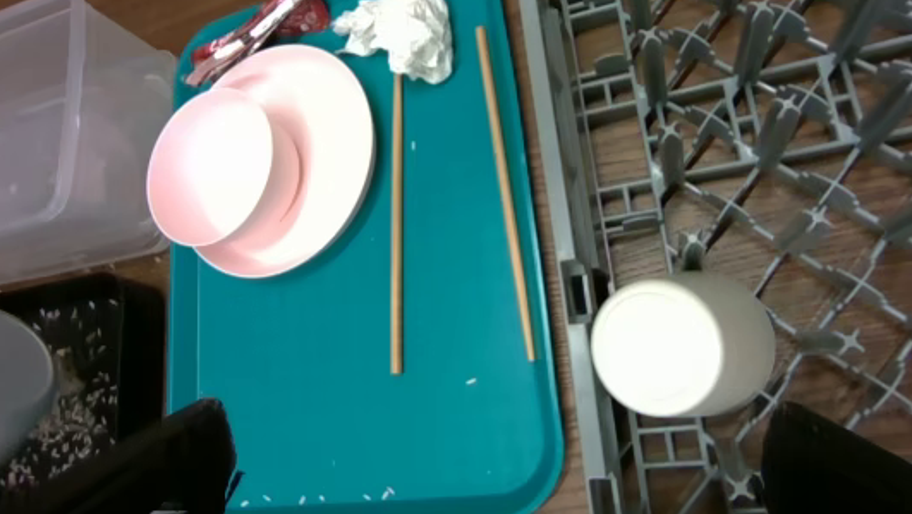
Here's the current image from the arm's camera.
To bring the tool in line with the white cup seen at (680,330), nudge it right.
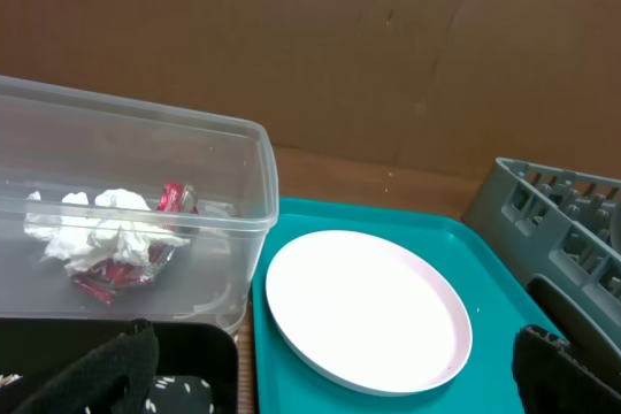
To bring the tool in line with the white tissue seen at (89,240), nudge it left.
